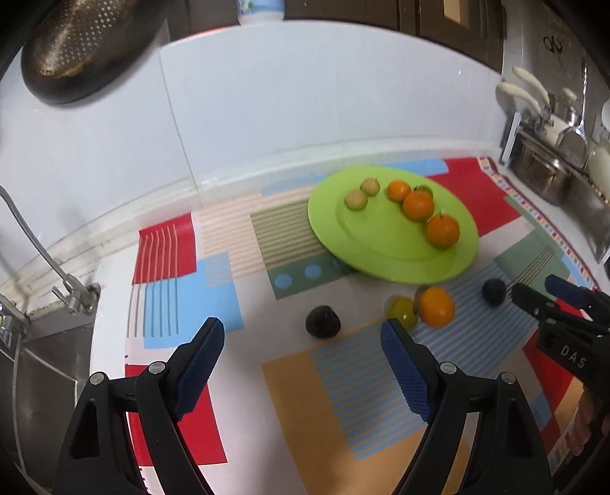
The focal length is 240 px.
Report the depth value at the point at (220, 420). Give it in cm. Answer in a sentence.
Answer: It's roughly 14.3 cm from the lens.
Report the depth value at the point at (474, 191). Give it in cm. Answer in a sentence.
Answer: It's roughly 32.5 cm from the lens.
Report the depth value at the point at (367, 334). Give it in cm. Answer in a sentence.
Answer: It's roughly 18.7 cm from the lens.
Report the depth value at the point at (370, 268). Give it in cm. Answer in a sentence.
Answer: It's roughly 21.1 cm from the lens.
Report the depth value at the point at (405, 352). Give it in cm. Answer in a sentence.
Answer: It's roughly 8.2 cm from the lens.
